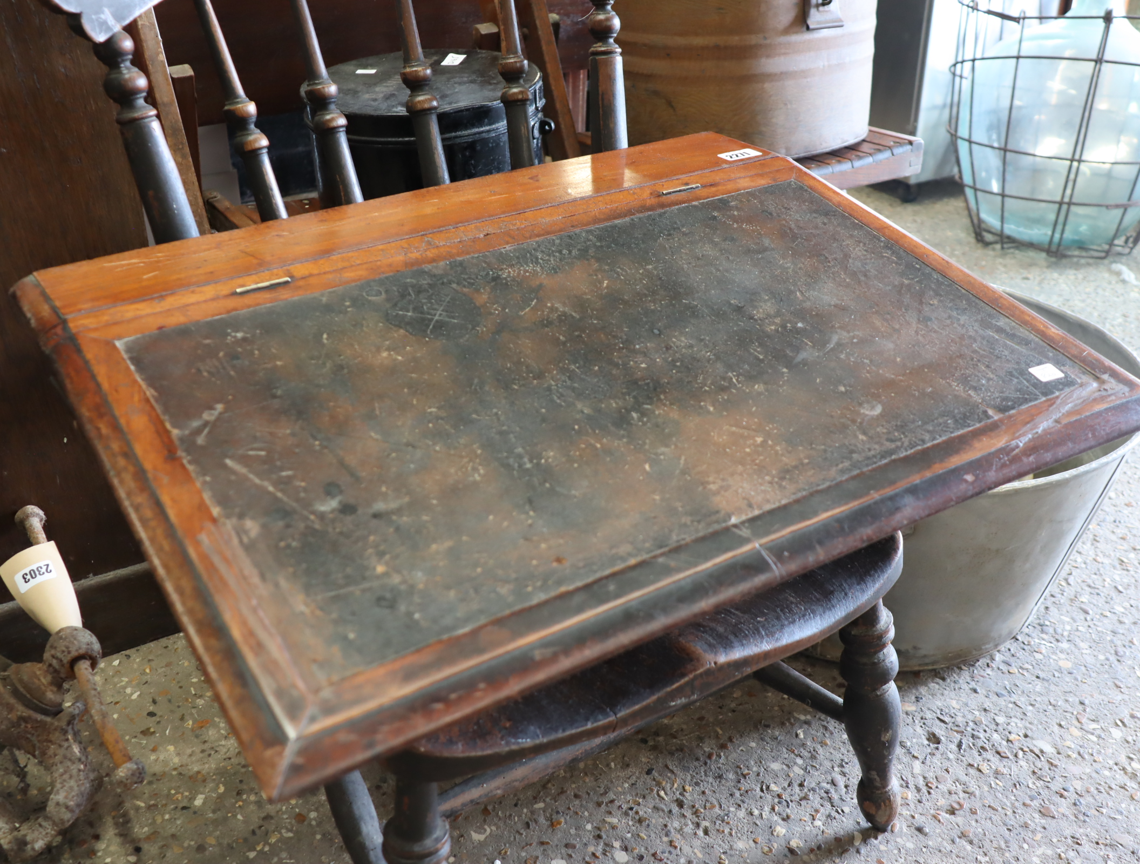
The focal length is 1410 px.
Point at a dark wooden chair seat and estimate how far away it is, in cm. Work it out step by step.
Location: (663, 668)
Endpoints: (398, 768), (900, 568)
Apparent size = √((900 − 398)² + (768 − 568)²) = 540 px
Real size ≈ 41.4 cm
Depth = focal length × real size / apparent size = 1410 × 41.4 / 540 = 108.1 cm
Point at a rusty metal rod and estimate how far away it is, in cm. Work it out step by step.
Location: (107, 727)
Endpoints: (76, 660), (136, 785)
Apparent size = √((136 − 76)² + (785 − 660)²) = 139 px
Real size ≈ 11.3 cm
Depth = focal length × real size / apparent size = 1410 × 11.3 / 139 = 114.6 cm
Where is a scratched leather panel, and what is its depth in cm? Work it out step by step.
Location: (567, 408)
Endpoints: (204, 484), (1018, 326)
Apparent size = √((1018 − 204)² + (484 − 326)²) = 829 px
Real size ≈ 61.6 cm
Depth = focal length × real size / apparent size = 1410 × 61.6 / 829 = 104.8 cm
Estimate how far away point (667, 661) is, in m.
1.086
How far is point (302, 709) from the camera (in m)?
0.845
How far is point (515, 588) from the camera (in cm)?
91.7
